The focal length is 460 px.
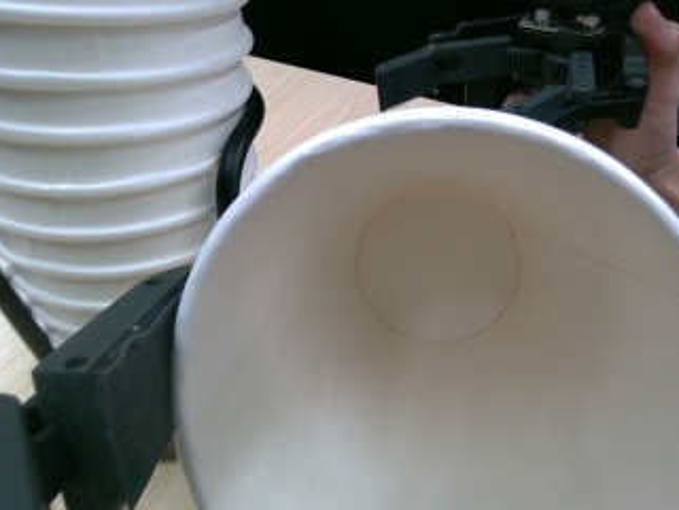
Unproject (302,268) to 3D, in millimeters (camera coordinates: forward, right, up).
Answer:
(94, -7, -3)

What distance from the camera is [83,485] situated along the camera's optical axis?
6.4 cm

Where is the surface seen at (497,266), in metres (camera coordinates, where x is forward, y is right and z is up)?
(0.106, 0.037, -0.003)

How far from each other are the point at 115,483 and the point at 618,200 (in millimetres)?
79

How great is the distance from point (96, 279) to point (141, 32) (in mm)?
70

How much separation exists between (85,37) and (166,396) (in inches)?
3.10

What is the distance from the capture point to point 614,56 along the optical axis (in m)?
0.218

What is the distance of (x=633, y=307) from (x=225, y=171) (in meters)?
0.104

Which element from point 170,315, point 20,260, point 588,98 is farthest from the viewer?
point 588,98

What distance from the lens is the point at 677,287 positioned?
0.209ft

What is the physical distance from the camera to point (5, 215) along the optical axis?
0.417 ft

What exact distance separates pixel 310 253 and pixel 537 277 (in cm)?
4.9

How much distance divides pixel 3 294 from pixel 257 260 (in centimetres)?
11.7

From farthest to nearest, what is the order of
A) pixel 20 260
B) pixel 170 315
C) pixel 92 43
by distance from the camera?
1. pixel 20 260
2. pixel 92 43
3. pixel 170 315

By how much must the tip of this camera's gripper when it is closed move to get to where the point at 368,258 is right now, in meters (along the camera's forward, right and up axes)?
(0.001, -0.008, 0.007)

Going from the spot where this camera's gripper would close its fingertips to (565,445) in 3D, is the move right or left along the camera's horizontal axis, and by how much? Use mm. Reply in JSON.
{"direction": "right", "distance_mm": 25}

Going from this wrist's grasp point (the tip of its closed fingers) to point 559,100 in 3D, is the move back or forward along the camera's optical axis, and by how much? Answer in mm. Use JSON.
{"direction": "forward", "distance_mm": 78}

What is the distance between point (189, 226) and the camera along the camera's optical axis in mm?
139

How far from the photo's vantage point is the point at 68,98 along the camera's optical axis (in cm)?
10.7

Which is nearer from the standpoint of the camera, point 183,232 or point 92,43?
point 92,43

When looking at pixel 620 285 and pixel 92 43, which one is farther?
pixel 92 43

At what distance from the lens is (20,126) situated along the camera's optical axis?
0.356 feet

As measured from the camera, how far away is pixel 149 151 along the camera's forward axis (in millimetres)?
121

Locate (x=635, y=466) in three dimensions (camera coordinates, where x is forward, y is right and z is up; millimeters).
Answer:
(70, 47, -34)

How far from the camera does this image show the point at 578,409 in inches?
3.22

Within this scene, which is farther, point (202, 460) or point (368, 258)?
point (368, 258)

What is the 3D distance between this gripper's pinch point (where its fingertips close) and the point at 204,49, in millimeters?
78
